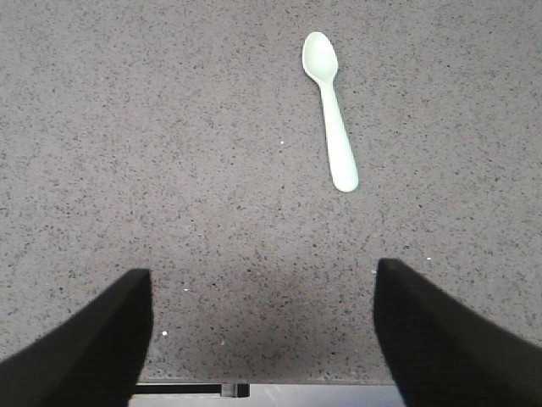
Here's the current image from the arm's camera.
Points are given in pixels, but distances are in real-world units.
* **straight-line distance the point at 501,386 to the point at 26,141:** 38.1 cm
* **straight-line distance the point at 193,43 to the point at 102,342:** 36.0 cm
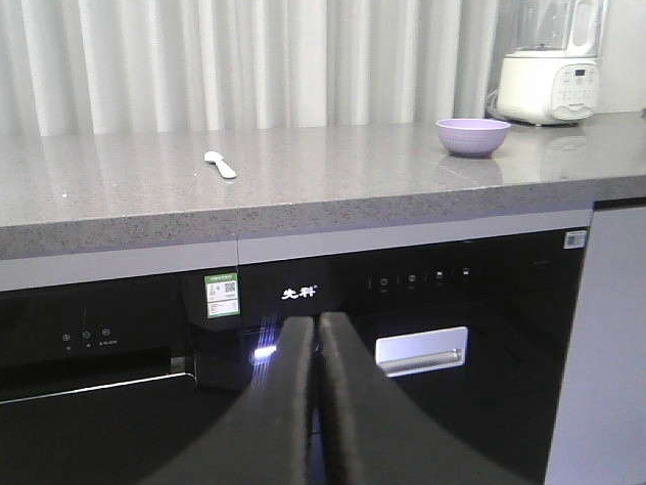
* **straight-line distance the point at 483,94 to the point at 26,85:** 115.3 cm
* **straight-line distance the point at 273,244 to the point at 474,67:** 96.1 cm
